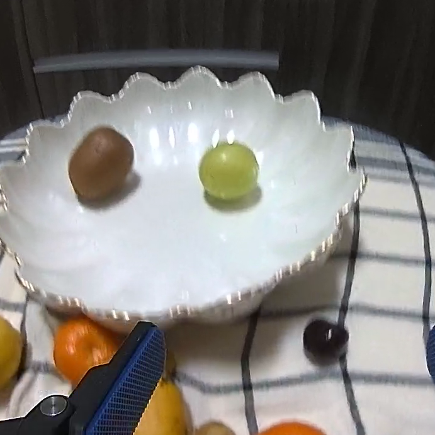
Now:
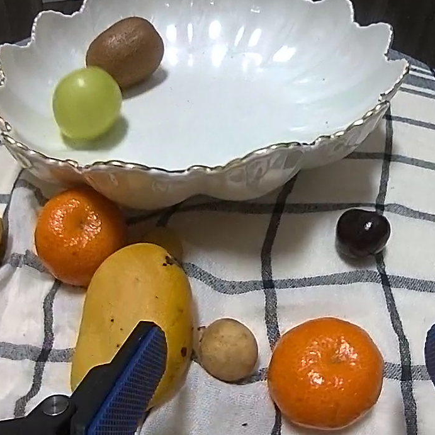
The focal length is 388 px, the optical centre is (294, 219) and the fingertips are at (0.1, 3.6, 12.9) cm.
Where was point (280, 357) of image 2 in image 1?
out of view
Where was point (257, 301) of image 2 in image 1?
[238, 401]
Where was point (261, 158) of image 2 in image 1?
[230, 301]
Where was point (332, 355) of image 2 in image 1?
out of view
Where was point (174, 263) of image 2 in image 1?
[169, 380]
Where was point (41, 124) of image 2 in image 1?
[44, 244]
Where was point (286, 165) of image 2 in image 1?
[252, 302]
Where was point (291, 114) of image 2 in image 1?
[264, 225]
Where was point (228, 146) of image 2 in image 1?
[209, 261]
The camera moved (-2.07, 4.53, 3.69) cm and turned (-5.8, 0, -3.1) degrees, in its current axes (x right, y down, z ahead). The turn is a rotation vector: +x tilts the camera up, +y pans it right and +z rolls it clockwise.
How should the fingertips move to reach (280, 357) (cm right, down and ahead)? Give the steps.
Match in image 1: out of view, so can't triangulate
Depth by eye ≈ 14.3 cm
Right of the camera ≈ -0.6 cm
Down from the camera ≈ 5.3 cm
From the fingertips = (right, down, depth) - fingertips = (-0.6, 5.3, 14.3) - (0.1, 3.6, 12.9) = (-0.7, 1.7, 1.4) cm
Would the fingertips close on that exact spot? no
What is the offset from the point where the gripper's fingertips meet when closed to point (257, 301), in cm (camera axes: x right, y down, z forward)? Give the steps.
Match in image 1: (238, 401)
Lens distortion: too large to triangulate
Depth by eye ≈ 18.5 cm
Right of the camera = (x - centre x) * depth / focal length = (257 - 294) * 18.5 / 388 = -1.8 cm
Down from the camera = (y - centre y) * depth / focal length = (301 - 219) * 18.5 / 388 = 3.9 cm
From the fingertips = (right, down, depth) - fingertips = (-1.8, 3.9, 18.5) - (0.1, 3.6, 12.9) = (-1.9, 0.3, 5.6) cm
Would the fingertips close on that exact spot? no
